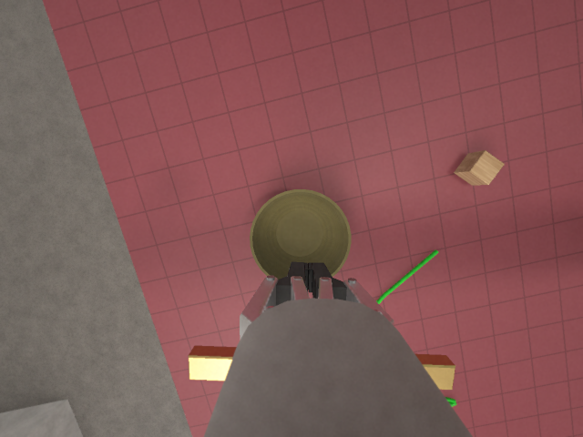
Depth comparison of the surface at (98, 436) and the bowl at (300, 232): the farther is the surface at (98, 436).
The z-distance from the camera to the cube at (479, 167) is 25.9 cm.
The camera's distance to the surface at (116, 292) comes out to 98.7 cm.
